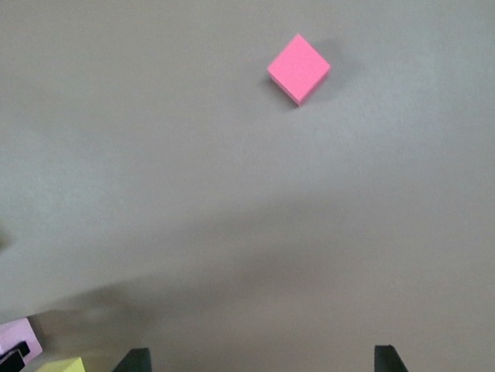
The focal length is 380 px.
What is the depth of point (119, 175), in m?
0.58
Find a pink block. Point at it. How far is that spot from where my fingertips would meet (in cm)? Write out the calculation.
Where the fingertips would meet: pixel (264, 351), depth ≈ 16.4 cm
Pink block: pixel (299, 69), depth ≈ 48.4 cm
Ahead = object depth - fingertip depth = 48.4 - 16.4 = 32.0 cm
Right of the fingertips ≈ 2.3 cm
Down from the fingertips ≈ -24.4 cm
Total distance = sqrt(ahead^2 + right^2 + down^2) = sqrt(32.0^2 + 2.3^2 + (-24.4)^2) = 40.3 cm
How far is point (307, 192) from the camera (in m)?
0.57
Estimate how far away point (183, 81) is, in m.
0.56
